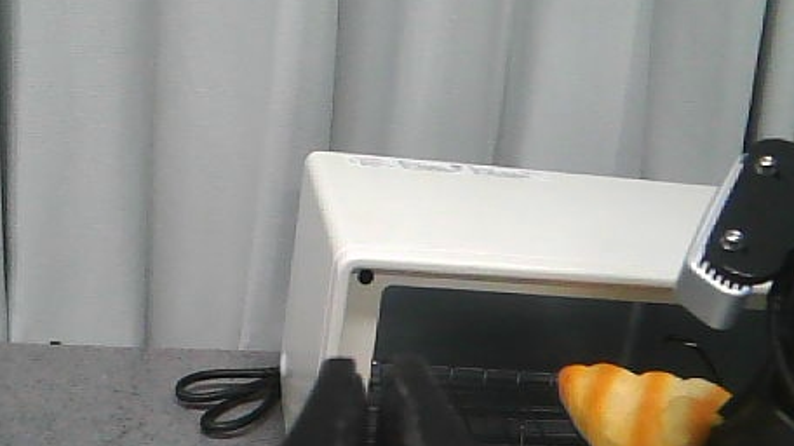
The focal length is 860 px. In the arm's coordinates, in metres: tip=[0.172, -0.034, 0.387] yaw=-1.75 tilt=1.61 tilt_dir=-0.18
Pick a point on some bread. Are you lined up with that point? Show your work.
Bread: at (645, 424)
Spot straight below the gripper: below the image
Gap right in the image ≈ 0.146 m
Gap up in the image ≈ 0.227 m
Image right, in the arm's axes = (cos(yaw), sin(yaw)) = (cos(-1.75), sin(-1.75)) = (-0.178, -0.984)
Image up, in the arm's axes = (-sin(yaw), cos(yaw)) = (0.984, -0.178)
Move = gap right · image right + gap up · image up = 0.146 · (-0.178, -0.984) + 0.227 · (0.984, -0.178) = (0.197, -0.184) m
Target = tip + move = (0.172, -0.034) + (0.197, -0.184) = (0.369, -0.218) m
Length of the move = √(0.197² + (-0.184)²) = 0.270 m
Lined up (within 0.02 m)? 0.270 ≥ 0.02, so no
